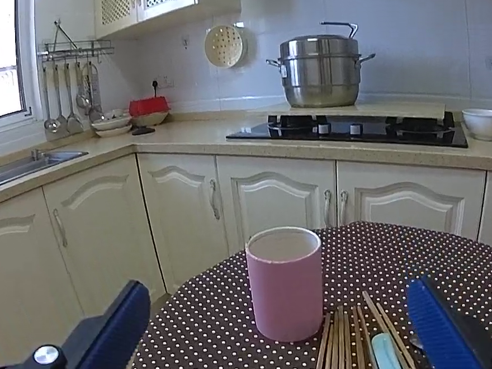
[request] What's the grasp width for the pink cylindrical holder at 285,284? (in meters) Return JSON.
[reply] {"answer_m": 0.07}
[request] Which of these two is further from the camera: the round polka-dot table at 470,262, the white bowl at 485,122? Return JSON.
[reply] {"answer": "white bowl"}
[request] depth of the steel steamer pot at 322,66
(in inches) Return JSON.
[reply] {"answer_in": 38}
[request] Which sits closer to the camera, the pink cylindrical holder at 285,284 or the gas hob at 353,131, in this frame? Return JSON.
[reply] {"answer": "pink cylindrical holder"}
